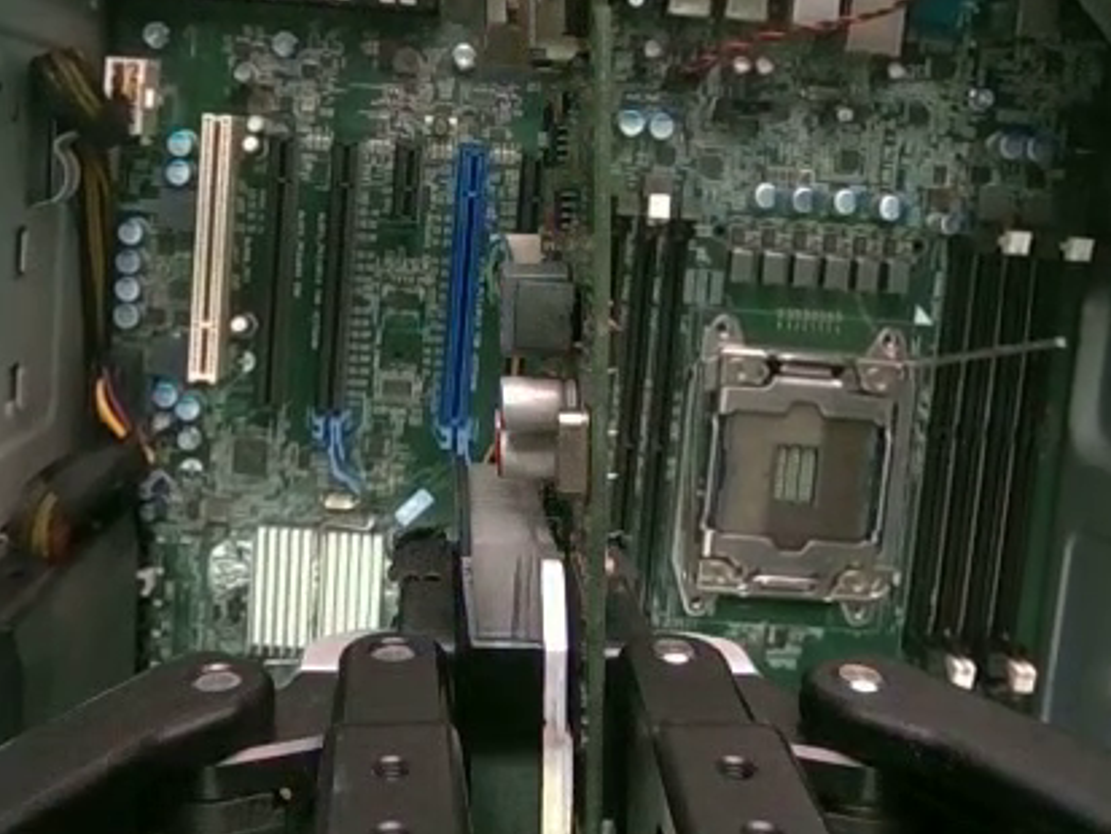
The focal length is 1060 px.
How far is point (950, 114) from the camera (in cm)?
34.8
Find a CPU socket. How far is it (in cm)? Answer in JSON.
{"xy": [794, 477], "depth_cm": 35.4}
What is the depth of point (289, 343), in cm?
35.0
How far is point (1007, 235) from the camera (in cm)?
33.2
